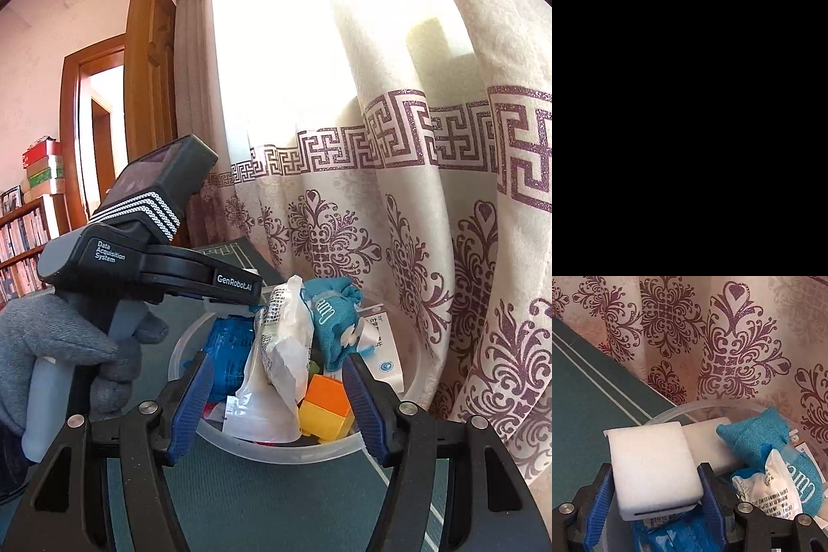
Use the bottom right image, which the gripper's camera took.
Question: Looking at this photo, what's the depth of pixel (562, 485)? Round it.
Answer: 15 cm

Question: Tell me how far it is between the white sponge block seen at (652, 463) and the patterned curtain seen at (757, 329). Round it.
Answer: 13 cm

Question: Give the depth of the patterned curtain seen at (757, 329) relative to the camera. Round it.
Answer: 16 cm

Question: How far apart are the white printed packet seen at (774, 490) and the teal cloth pouch seen at (764, 443) in real space, point to point? Round it.
Answer: 4 cm

Question: does pixel (806, 382) sit closer to the lens than the white sponge block seen at (652, 463) does
Write 1 for yes and 0 for no.
Answer: 0

